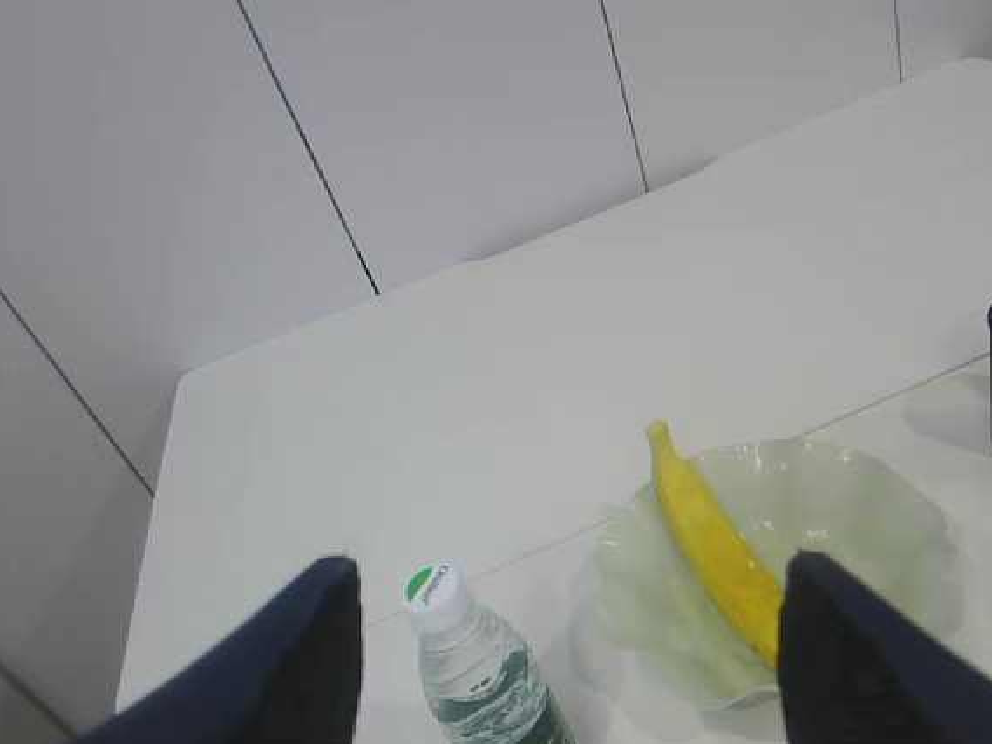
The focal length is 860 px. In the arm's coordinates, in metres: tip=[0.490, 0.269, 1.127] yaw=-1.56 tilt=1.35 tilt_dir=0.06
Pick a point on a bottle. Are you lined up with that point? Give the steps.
Bottle: at (490, 715)
Going straight down, the gripper lands: below the image
Offset right in the image ≈ -0.102 m
Offset up in the image ≈ 0.184 m
Image right, in the arm's axes = (cos(yaw), sin(yaw)) = (cos(-1.56), sin(-1.56)) = (0.011, -1.000)
Image up, in the arm's axes = (-sin(yaw), cos(yaw)) = (1.000, 0.011)
Move = offset right × image right + offset up × image up = -0.102 × (0.011, -1.000) + 0.184 × (1.000, 0.011) = (0.183, 0.104) m
New position = tip + move = (0.490, 0.269) + (0.183, 0.104) = (0.673, 0.373) m
Distance to move = √(0.183² + 0.104²) = 0.210 m
Lined up (within 0.02 m)? 0.210 ≥ 0.02, so no
